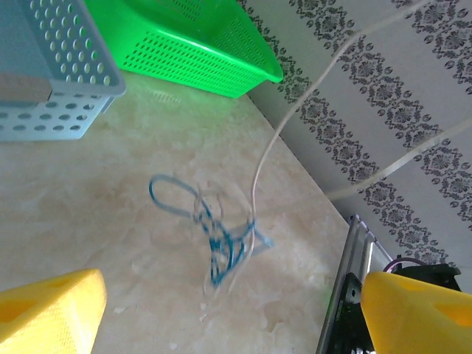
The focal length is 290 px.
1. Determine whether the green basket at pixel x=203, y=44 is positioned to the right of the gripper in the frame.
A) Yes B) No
B
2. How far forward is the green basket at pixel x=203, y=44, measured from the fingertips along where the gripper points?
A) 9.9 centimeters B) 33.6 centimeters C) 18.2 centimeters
B
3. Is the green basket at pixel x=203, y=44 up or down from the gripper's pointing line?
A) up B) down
A
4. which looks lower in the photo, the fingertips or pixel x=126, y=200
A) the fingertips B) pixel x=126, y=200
A
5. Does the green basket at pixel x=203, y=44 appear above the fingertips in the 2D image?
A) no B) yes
B
